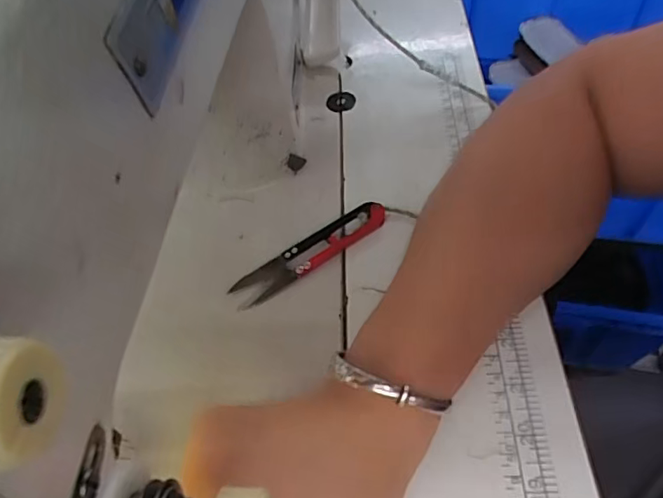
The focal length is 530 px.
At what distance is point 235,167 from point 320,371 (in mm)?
143

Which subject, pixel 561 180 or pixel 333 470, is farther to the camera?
pixel 561 180

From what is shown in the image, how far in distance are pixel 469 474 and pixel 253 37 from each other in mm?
245

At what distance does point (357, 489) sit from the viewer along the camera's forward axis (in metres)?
0.193

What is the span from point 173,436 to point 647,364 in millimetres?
850

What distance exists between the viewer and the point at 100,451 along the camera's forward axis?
0.120m

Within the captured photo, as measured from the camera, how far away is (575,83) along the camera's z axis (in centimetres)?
27.8

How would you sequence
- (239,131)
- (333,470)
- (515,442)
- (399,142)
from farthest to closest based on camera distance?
(399,142)
(239,131)
(515,442)
(333,470)

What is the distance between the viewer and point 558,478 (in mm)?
244

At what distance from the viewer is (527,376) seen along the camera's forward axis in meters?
0.275

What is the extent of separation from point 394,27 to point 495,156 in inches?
19.72

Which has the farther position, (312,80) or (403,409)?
(312,80)

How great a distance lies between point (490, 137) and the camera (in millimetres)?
294

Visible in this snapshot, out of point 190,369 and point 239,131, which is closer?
point 190,369

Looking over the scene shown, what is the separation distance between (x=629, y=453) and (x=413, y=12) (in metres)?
0.541

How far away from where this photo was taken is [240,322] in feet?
0.989

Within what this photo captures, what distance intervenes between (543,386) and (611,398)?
8.00 inches

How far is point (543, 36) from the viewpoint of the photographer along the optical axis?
749mm

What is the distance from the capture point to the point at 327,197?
0.358m

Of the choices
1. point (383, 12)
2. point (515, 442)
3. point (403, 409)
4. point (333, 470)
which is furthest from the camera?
point (383, 12)

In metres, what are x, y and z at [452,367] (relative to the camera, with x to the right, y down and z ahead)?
(0.053, 0.052, 0.231)

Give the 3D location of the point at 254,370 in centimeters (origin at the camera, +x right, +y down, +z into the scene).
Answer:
(-4.2, 6.5, 28.6)

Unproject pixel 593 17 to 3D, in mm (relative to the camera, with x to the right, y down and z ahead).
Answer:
(358, -315, 723)
